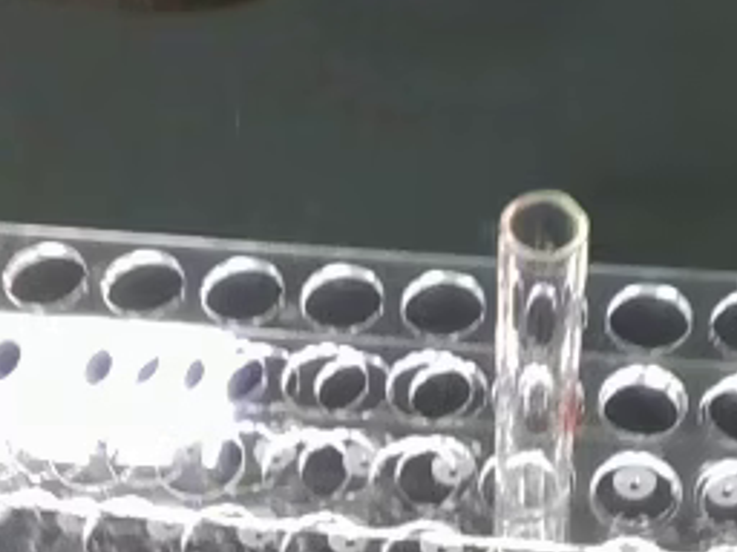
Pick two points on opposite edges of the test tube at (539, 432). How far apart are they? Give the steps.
Real span ≈ 1.7 cm
Endpoints: (495, 431), (575, 433)
Span in pixels = √((575 - 495)² + (433 - 431)²) = 80 px
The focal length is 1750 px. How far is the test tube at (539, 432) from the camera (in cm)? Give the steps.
Depth = focal length · real span / span in pixels = 1750 · 1.7 / 80 = 37.2 cm
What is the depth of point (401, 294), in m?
0.42
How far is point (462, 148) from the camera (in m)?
0.54
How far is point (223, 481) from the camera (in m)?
0.41
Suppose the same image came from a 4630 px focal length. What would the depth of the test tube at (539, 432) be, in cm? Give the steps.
Depth = focal length · real span / span in pixels = 4630 · 1.7 / 80 = 98.4 cm
